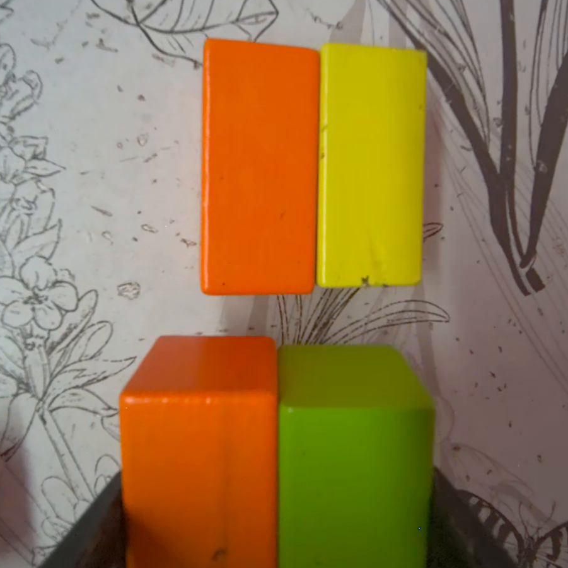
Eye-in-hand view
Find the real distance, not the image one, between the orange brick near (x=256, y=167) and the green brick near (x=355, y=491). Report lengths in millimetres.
Approx. 71 mm
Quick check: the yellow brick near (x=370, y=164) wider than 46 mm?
No
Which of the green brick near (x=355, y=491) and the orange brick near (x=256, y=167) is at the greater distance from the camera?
The orange brick
